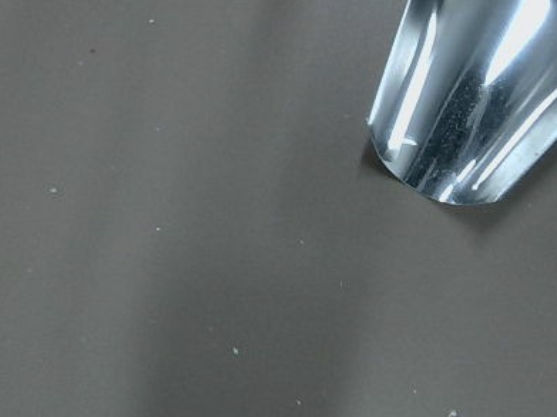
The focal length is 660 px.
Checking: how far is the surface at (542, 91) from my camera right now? ~27.6 cm.
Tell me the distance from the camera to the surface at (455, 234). ~30.6 cm.
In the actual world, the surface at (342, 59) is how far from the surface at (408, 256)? ~10.1 cm.
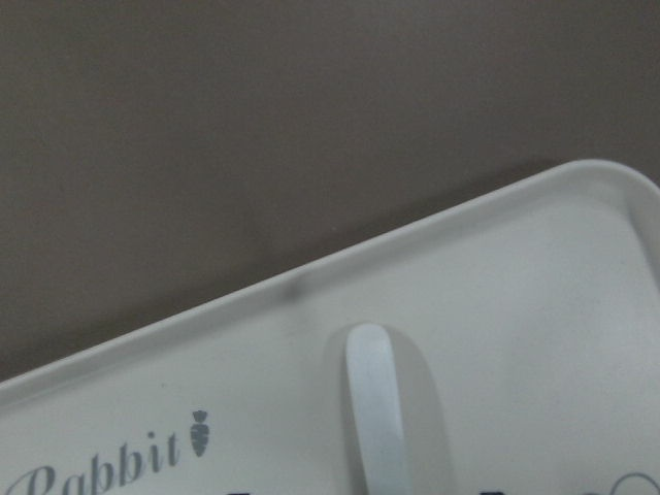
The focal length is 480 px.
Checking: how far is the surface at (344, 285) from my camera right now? ~18.3 cm.
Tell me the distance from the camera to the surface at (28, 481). ~17.8 cm.
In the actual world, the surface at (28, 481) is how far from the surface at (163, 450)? ~5.2 cm.
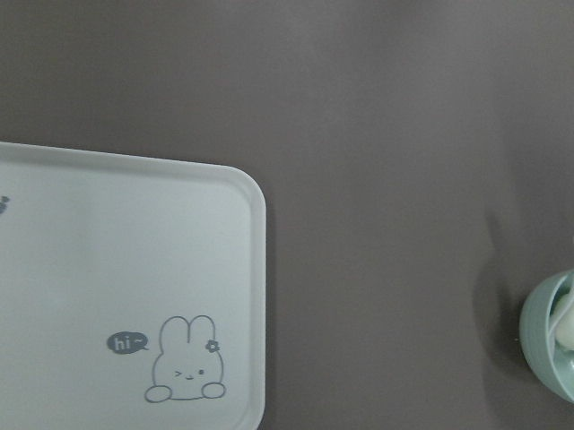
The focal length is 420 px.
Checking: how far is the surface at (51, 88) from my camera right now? ~32.3 cm.
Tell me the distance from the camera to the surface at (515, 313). ~43.9 cm.
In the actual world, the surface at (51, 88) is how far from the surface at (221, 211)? ~16.2 cm.
